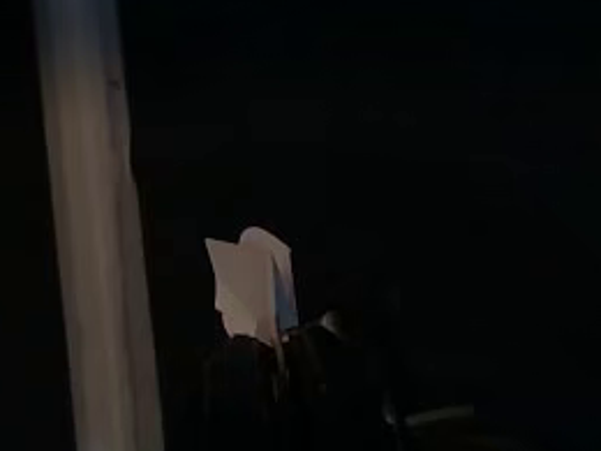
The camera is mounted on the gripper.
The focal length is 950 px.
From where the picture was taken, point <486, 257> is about 64.8 centimetres away.
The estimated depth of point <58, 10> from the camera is 63.3 centimetres.
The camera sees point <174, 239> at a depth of 64.4 centimetres.
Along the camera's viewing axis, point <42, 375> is 64.8 centimetres out.
